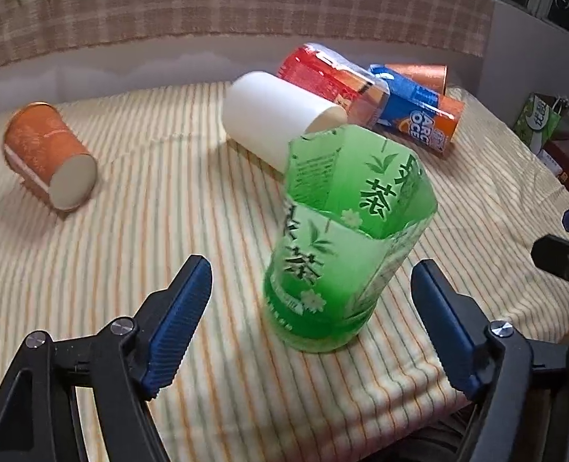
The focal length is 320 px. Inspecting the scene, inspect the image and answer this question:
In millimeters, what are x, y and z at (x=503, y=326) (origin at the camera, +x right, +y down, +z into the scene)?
(58, 29, 71)

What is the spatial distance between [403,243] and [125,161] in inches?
10.20

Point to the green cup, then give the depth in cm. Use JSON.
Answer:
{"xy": [344, 240], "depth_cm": 11.2}

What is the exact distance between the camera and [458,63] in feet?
1.594

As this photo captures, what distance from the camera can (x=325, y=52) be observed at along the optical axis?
28.8 centimetres

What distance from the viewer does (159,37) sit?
33.3 cm

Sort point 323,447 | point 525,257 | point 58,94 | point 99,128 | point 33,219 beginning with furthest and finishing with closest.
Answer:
point 58,94
point 99,128
point 525,257
point 33,219
point 323,447

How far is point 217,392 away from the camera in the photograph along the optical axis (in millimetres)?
166

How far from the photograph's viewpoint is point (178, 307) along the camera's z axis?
9.1cm

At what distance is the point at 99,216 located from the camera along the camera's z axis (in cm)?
23.1

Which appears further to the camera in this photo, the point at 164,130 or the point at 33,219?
the point at 164,130

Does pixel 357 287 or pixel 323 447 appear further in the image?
pixel 323 447

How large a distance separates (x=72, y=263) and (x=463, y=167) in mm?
394

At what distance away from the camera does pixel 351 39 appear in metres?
0.403

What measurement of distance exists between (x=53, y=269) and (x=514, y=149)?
1.817 ft

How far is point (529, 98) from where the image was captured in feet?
2.007

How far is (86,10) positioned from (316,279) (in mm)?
397

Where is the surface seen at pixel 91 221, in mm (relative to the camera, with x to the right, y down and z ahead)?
(-155, -1, 226)
